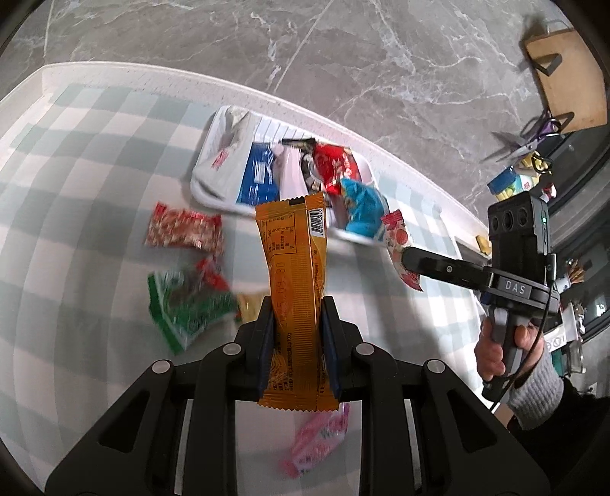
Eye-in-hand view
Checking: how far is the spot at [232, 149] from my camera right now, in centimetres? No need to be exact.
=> 23 cm
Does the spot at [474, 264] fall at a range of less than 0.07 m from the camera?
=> nope
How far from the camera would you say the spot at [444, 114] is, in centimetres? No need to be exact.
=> 34 cm
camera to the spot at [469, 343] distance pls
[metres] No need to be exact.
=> 0.36 m
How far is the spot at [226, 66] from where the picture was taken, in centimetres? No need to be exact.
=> 26 cm
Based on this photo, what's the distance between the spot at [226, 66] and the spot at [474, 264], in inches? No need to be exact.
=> 15 in
